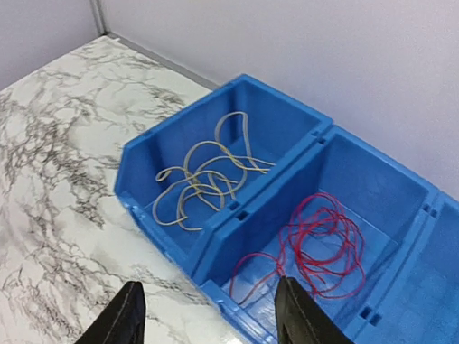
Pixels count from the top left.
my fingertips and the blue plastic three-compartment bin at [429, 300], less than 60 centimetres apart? Yes.
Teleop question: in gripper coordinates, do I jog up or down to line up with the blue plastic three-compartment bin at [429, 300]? Go down.
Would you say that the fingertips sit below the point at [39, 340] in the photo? No.
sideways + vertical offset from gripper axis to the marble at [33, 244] Move 25.0 centimetres to the left and 21.6 centimetres down.
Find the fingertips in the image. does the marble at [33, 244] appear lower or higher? In the image, the marble at [33, 244] appears higher than the fingertips.
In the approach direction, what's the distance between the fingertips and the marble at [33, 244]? About 21.7 centimetres, forward only.
